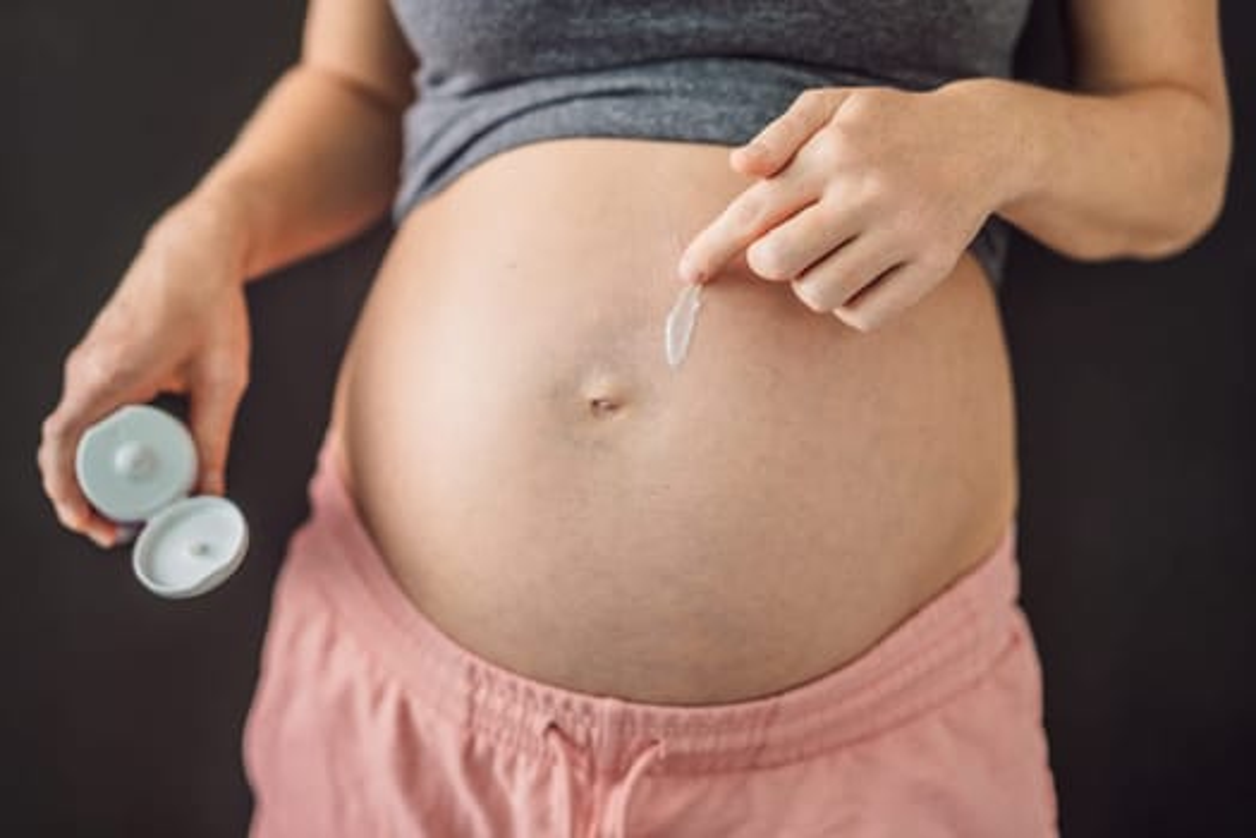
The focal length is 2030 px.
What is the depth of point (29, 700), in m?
1.191
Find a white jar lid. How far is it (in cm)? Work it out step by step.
Position in the image: (159, 499)
Edge pixels: (106, 417), (216, 585)
Size in the image = √((216 − 106)² + (585 − 417)²) = 201 px
Real size ≈ 9.0 cm
Distance = focal length × real size ÷ size in the image = 2030 × 9.0 ÷ 201 = 90.9 cm
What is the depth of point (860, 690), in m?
0.916
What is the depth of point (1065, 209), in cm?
89.9
